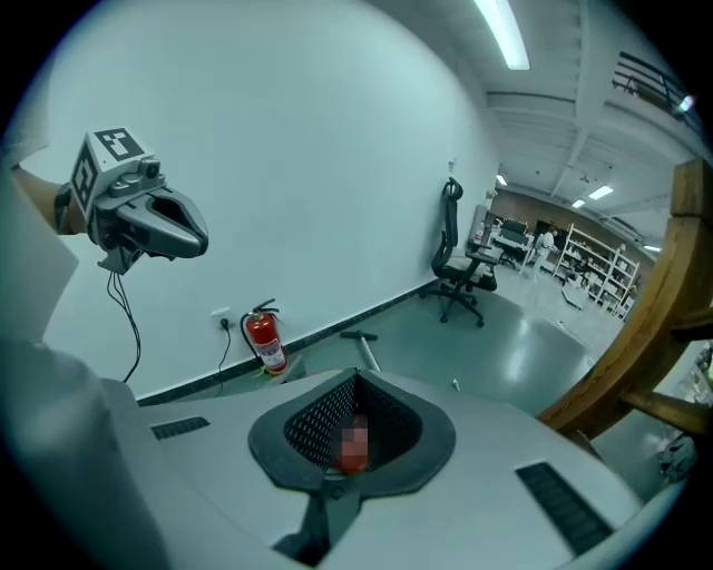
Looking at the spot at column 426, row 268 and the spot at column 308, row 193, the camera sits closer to the spot at column 308, row 193.
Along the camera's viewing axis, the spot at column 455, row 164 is 1.20 m out.
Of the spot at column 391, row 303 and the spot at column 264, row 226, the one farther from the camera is the spot at column 391, row 303.
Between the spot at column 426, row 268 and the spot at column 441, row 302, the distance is 0.41 m.
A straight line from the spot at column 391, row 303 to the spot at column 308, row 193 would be 1.14 m long.
